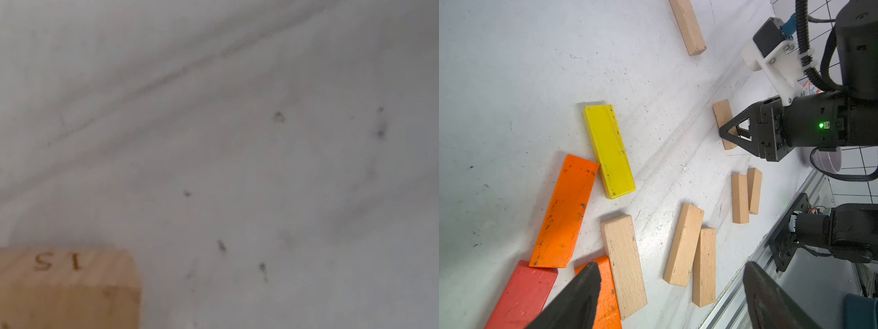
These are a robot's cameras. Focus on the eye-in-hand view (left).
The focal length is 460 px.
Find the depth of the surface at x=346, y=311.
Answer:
Around 10.2 cm.
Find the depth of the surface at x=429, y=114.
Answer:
Around 9.9 cm.
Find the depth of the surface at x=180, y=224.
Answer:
Around 8.8 cm.
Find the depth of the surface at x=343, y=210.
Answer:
Around 9.8 cm.
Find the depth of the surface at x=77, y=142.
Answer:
Around 7.9 cm.
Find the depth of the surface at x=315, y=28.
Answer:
Around 9.0 cm.
